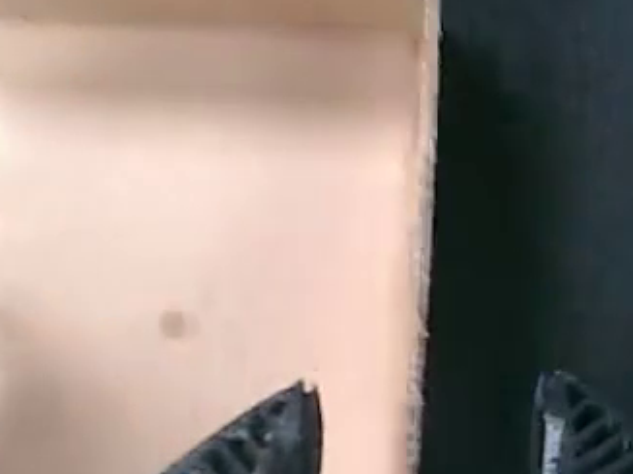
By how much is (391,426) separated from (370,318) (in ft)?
0.076

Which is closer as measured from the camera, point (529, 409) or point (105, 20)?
point (529, 409)

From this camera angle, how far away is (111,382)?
188 mm

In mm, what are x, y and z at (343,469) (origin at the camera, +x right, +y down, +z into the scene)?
(5, 47, 176)

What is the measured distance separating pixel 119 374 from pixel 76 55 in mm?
75

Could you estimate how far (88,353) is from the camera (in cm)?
19.1

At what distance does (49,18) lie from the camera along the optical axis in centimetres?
21.2

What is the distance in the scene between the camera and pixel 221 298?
7.47 inches

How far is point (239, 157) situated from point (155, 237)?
0.025m

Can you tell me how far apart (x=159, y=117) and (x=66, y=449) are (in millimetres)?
75

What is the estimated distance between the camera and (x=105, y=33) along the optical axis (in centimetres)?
21.1

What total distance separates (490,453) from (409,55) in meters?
0.089

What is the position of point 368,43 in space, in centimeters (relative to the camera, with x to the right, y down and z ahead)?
(1.2, -4.3, 20.1)

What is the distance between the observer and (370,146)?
0.194 m

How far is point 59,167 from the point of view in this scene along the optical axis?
20.4 cm

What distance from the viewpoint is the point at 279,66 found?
202 mm

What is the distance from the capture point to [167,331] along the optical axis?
0.622 feet

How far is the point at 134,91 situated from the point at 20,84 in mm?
27

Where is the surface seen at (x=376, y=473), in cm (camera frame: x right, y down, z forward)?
(1.2, 4.8, 17.5)
